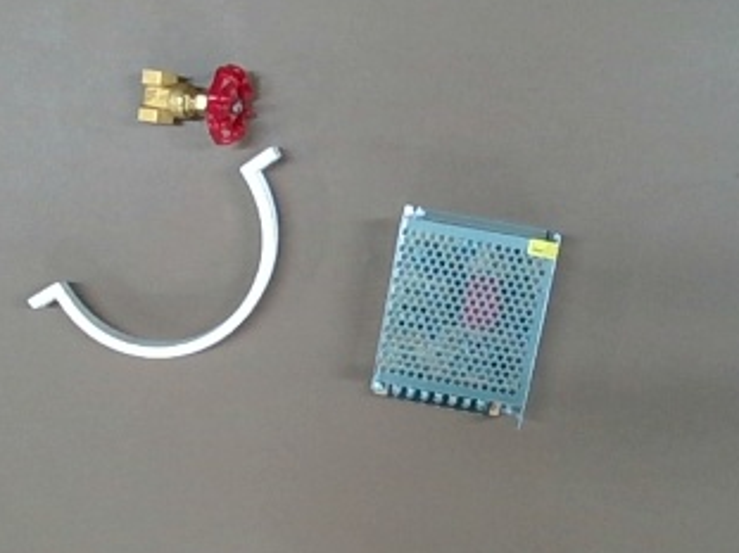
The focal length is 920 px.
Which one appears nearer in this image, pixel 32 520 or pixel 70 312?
pixel 70 312

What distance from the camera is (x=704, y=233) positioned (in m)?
0.63

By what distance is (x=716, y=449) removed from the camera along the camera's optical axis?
0.65 metres

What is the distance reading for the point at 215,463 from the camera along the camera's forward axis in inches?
25.50

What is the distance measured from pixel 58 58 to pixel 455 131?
0.893 ft

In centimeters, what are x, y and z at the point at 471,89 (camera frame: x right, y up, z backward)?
(6.6, 12.4, -61.5)

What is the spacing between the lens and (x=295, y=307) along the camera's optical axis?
24.94 inches

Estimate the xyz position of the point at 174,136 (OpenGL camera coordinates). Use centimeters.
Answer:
(-13.3, 9.5, -61.9)

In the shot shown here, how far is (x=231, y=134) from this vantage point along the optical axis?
23.13 inches

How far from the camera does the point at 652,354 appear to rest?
63.7 centimetres

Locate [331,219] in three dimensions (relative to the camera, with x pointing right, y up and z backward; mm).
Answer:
(-27, 39, -626)

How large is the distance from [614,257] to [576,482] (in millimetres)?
159

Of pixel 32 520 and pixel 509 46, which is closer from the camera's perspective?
pixel 509 46

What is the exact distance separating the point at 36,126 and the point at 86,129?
0.115 feet

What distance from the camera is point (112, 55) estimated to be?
2.008ft

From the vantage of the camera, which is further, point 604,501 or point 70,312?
point 604,501

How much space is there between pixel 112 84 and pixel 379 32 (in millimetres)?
182

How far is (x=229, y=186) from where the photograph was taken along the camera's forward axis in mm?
623

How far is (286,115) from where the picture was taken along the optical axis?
0.62 metres

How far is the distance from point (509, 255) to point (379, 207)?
0.10m

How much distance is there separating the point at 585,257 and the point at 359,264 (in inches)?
5.95
